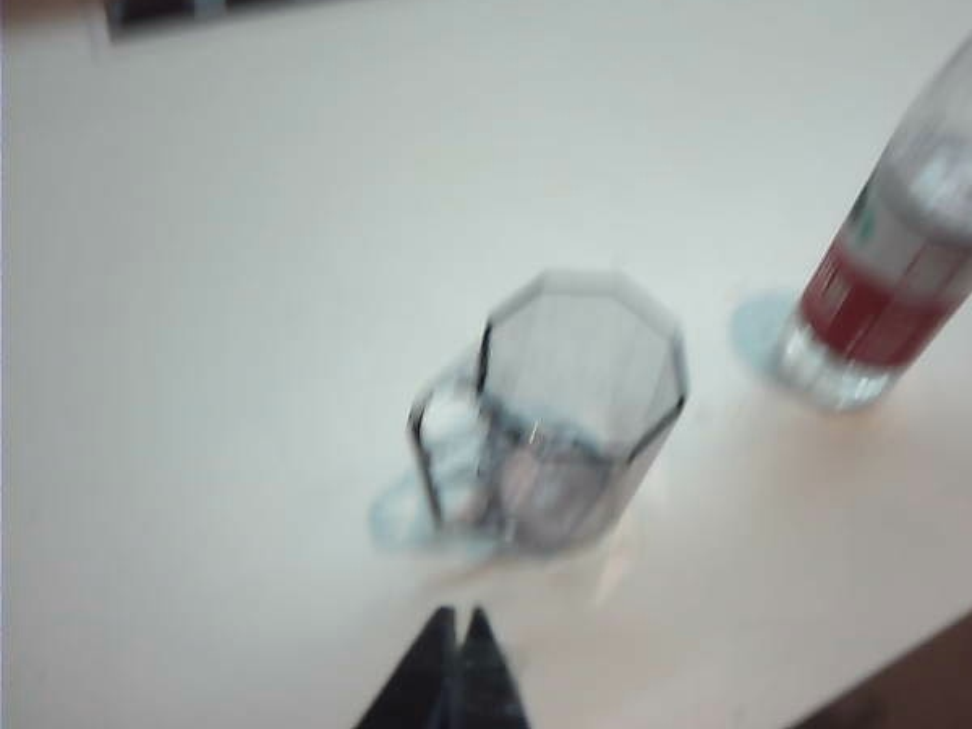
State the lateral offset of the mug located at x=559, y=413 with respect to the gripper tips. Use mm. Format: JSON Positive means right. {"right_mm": 21}
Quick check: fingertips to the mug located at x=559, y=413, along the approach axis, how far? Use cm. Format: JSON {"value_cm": 24.6}
